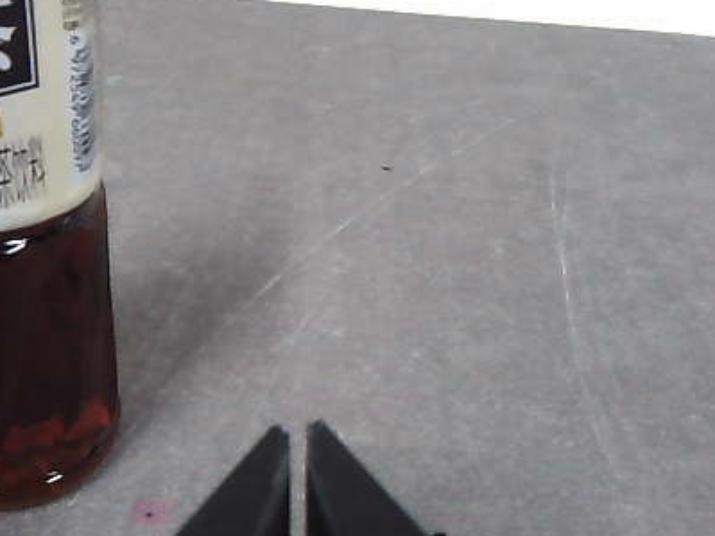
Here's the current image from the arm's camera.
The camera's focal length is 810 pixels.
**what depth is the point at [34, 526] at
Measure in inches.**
about 9.2 inches

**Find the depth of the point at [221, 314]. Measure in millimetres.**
about 327 millimetres

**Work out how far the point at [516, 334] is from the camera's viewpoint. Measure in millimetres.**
about 343 millimetres

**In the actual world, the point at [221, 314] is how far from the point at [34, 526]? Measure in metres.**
about 0.116 metres

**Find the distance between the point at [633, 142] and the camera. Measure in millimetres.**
about 521 millimetres

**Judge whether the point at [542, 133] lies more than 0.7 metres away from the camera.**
no

